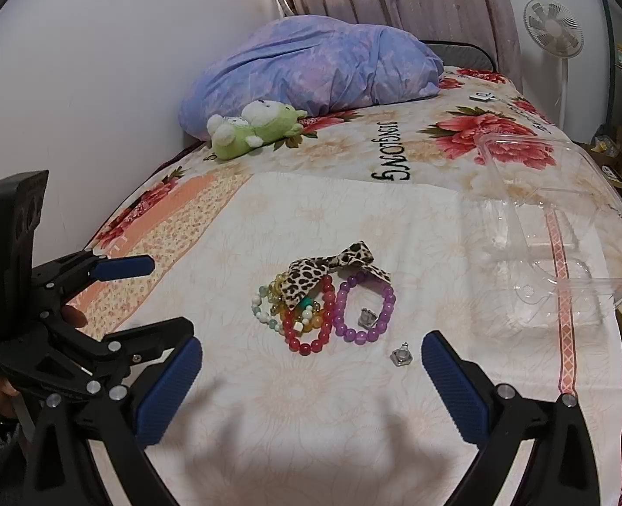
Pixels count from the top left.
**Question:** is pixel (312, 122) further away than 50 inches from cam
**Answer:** No.

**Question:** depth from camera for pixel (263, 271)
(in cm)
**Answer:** ~29.7 centimetres.

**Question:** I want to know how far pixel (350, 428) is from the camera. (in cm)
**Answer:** ~15.4 centimetres.

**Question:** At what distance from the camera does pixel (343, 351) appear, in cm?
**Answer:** ~20.5 centimetres.

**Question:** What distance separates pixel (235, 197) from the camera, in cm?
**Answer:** ~41.3 centimetres.

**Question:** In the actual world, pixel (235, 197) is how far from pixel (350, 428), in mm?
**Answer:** ~366 millimetres.

